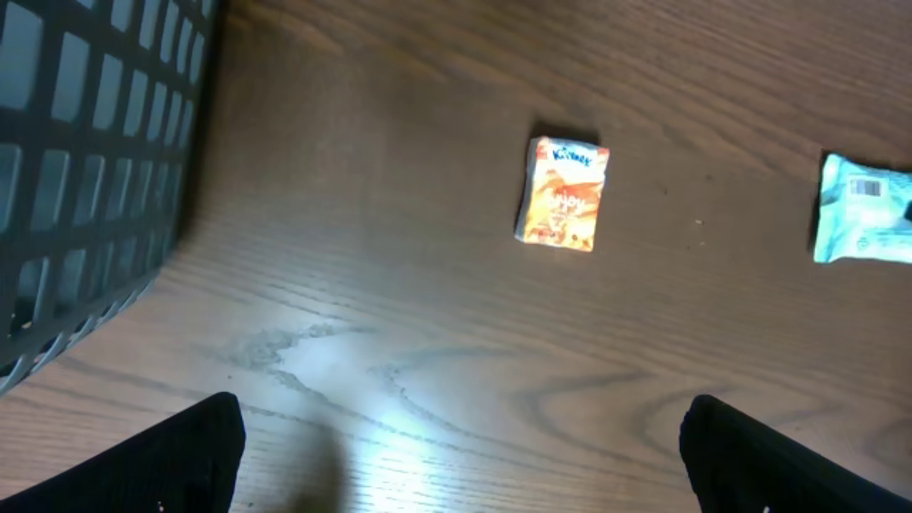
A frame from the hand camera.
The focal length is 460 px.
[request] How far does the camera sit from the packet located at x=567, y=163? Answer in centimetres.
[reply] 30.9
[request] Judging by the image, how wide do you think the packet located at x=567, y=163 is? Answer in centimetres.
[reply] 5.2
